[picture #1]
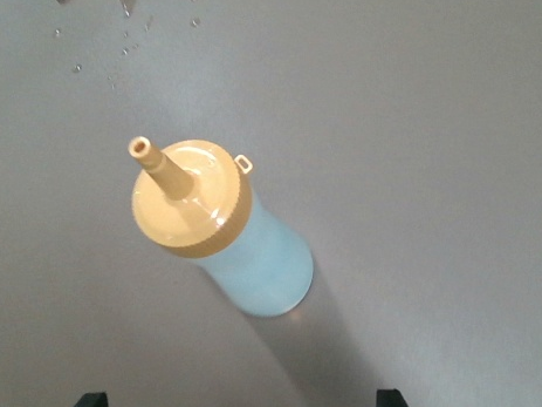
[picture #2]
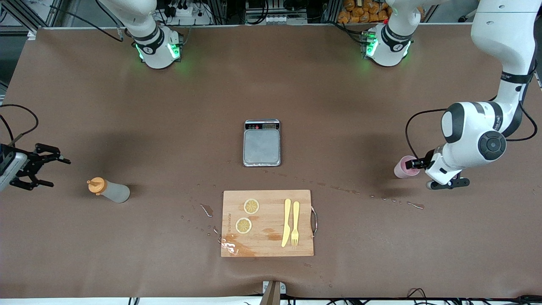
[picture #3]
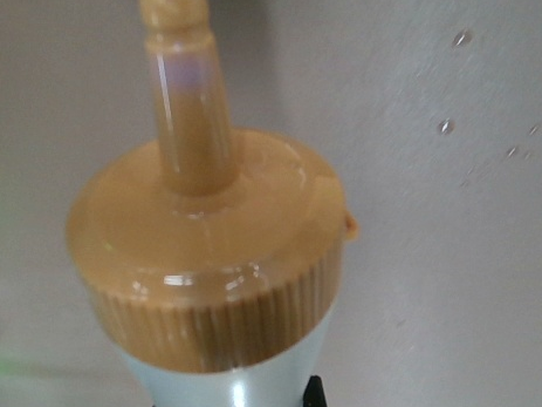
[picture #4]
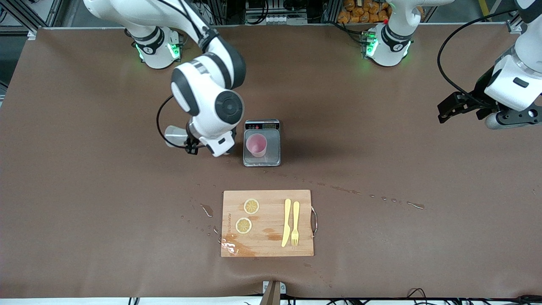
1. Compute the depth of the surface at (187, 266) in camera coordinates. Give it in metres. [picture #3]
roughly 0.069m
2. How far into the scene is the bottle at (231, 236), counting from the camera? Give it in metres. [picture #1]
roughly 0.207m
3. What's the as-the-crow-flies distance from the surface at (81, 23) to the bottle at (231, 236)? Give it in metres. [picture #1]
roughly 0.404m
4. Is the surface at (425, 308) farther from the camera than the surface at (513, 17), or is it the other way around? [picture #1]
the surface at (513, 17)
